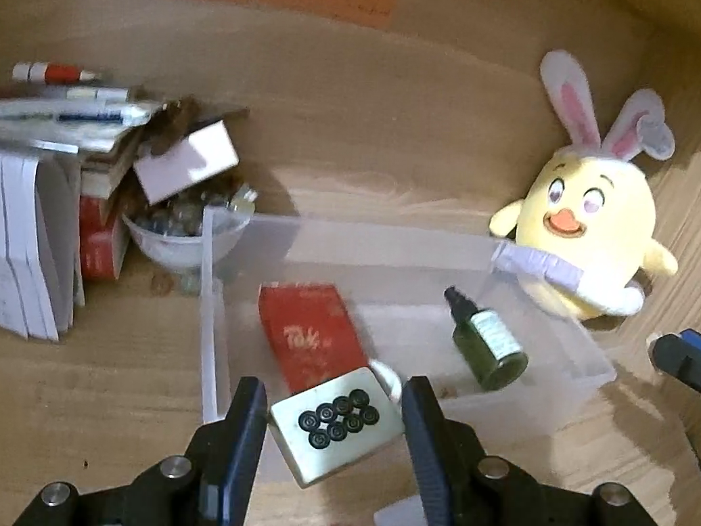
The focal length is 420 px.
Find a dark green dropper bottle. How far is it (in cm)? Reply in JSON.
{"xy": [484, 339], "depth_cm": 28.9}
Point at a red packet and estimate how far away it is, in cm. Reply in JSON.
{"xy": [304, 318], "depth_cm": 27.2}
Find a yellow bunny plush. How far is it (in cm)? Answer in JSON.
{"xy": [586, 220], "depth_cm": 33.9}
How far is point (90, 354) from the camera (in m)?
0.242
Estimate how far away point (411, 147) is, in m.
0.392
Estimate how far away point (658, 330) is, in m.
0.358
